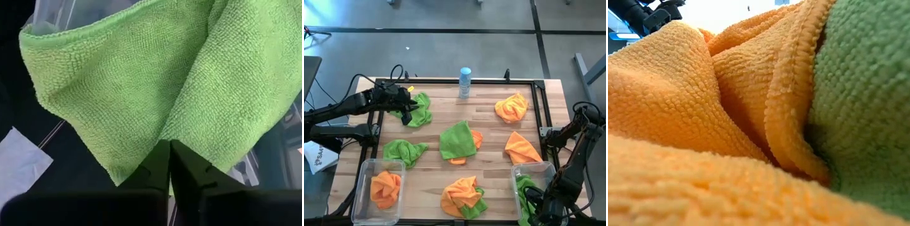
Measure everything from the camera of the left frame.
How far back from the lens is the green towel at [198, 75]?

~12.1 cm

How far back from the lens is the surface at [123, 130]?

~12.5 cm

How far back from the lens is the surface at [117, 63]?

~12.2 cm

